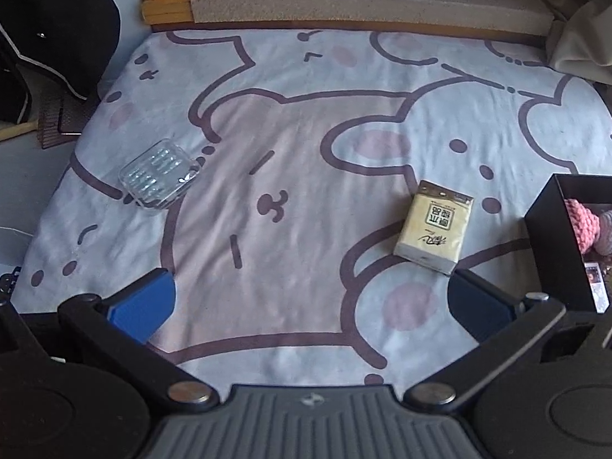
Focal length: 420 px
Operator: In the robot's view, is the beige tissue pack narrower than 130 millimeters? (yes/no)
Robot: Yes.
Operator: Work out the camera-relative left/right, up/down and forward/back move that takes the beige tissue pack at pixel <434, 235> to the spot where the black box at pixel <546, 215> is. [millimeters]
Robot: 112 right, 14 up, 3 back
